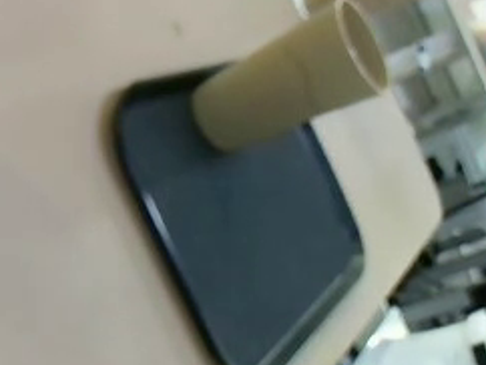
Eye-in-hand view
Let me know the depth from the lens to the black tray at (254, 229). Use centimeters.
65.8 cm
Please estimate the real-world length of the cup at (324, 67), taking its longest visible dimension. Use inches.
6.7 in
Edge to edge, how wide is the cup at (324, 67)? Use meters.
0.071 m
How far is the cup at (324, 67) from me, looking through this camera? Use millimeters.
553 mm
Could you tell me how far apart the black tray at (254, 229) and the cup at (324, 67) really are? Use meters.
0.171 m
